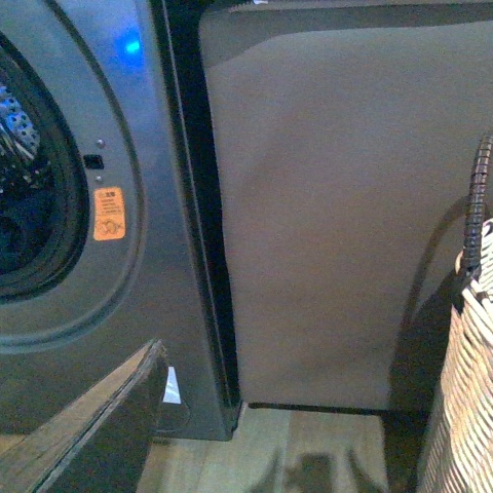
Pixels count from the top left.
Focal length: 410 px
The distance from the fingertips to the washing machine at (92,256) is 369 millimeters.
